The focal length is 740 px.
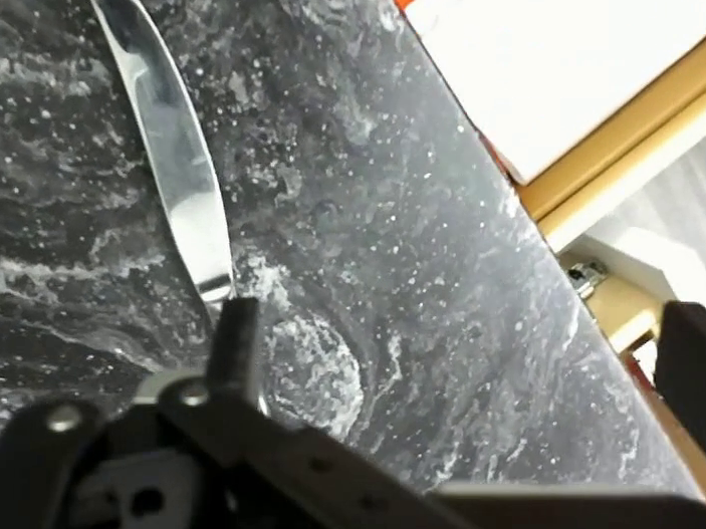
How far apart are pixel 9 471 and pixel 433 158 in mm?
213

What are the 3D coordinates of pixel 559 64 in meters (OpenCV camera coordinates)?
(0.117, -0.114, 0.424)

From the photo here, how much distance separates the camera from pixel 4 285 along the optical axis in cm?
25.5

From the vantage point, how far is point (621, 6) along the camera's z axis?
0.425 meters

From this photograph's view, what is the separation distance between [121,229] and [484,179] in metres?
0.139

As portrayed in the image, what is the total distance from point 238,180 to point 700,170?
3.969ft

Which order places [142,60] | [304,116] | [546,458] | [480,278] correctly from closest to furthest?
[142,60]
[304,116]
[480,278]
[546,458]

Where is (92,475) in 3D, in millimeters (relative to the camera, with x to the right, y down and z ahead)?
(-35, 29, 99)

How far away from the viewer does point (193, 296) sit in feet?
0.897

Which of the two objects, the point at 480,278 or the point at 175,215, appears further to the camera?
the point at 480,278

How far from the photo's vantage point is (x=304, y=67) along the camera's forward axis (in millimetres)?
260

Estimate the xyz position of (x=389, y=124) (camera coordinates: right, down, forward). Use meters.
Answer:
(0.013, -0.052, 0.274)

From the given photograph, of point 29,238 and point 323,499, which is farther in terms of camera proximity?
point 29,238

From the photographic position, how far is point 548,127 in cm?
42.8

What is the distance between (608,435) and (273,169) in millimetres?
199

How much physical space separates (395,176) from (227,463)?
19.6 centimetres

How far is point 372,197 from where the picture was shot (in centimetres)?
28.0

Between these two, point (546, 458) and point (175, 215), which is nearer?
point (175, 215)

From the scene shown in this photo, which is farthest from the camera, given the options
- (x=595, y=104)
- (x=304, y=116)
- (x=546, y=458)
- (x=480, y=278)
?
(x=595, y=104)

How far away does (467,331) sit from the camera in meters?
0.309

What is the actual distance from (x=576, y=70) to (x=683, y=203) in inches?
38.34

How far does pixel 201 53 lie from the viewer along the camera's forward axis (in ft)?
0.818

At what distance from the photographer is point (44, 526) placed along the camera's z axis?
0.280ft
